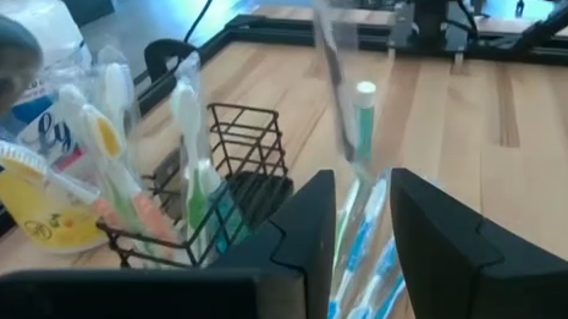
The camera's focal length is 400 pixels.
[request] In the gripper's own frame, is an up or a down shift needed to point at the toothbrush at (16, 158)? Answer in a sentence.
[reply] For pointing at the toothbrush at (16, 158), the required vertical shift in the end effector's frame is down.
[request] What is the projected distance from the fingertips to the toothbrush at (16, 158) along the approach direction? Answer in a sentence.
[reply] The approach-axis offset between the TCP and the toothbrush at (16, 158) is 9.6 cm.
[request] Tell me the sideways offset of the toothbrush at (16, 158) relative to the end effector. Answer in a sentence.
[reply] The arm's lateral step to align the jaws with the toothbrush at (16, 158) is 18.3 cm left.
